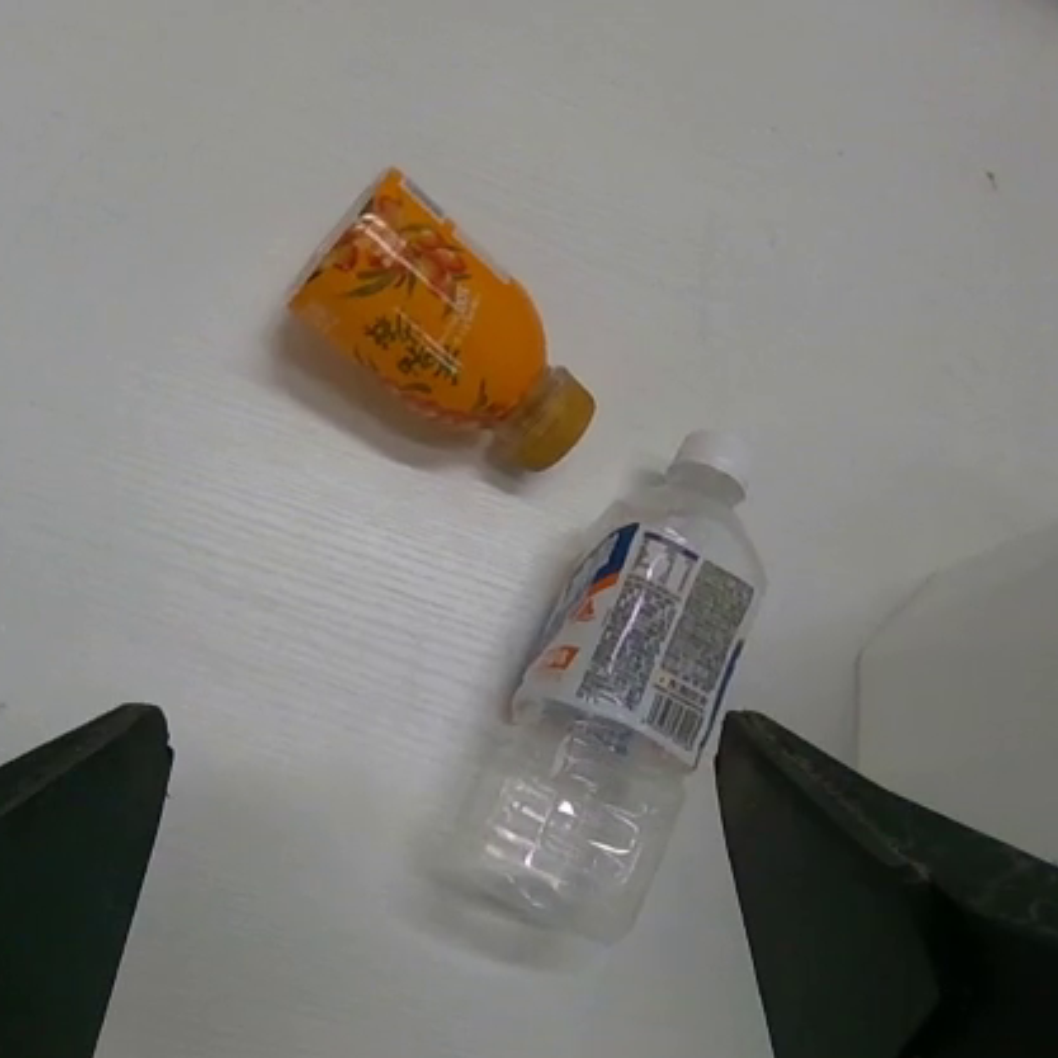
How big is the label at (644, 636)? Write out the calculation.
Physical size ≈ 6.7 cm
Edges: (556, 603), (732, 669)
Size in the image = sqrt((732 - 556)^2 + (669 - 603)^2) = 188 px
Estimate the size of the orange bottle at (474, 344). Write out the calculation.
Physical size ≈ 11.6 cm
Edges: (335, 233), (583, 431)
Size in the image = sqrt((583 - 335)^2 + (431 - 233)^2) = 317 px
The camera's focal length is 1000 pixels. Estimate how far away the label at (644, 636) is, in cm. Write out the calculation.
Distance from the camera = focal length * physical size / size in the image = 1000 * 6.7 / 188 = 35.6 cm
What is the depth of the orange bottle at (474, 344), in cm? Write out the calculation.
Distance from the camera = focal length * physical size / size in the image = 1000 * 11.6 / 317 = 36.6 cm
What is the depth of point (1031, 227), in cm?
50.4
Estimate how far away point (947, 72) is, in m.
0.505
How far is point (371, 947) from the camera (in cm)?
36.6
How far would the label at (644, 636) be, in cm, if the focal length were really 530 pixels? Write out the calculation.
Distance from the camera = focal length * physical size / size in the image = 530 * 6.7 / 188 = 18.9 cm
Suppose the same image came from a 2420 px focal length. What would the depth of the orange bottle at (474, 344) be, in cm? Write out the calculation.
Distance from the camera = focal length * physical size / size in the image = 2420 * 11.6 / 317 = 88.6 cm
